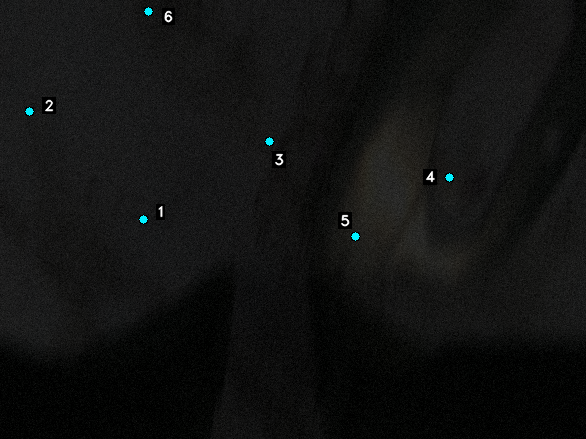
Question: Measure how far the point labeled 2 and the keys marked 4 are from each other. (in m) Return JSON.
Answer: {"result_m": 0.178}

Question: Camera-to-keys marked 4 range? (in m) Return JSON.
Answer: {"result_m": 0.149}

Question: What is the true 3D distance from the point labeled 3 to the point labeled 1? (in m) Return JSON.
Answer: {"result_m": 0.062}

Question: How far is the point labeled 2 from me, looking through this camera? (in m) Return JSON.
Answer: {"result_m": 0.168}

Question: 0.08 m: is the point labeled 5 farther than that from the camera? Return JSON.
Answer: {"result": true}

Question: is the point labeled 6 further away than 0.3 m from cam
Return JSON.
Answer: {"result": false}

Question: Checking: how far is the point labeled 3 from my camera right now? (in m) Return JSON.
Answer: {"result_m": 0.156}

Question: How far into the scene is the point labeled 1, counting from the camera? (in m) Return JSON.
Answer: {"result_m": 0.164}

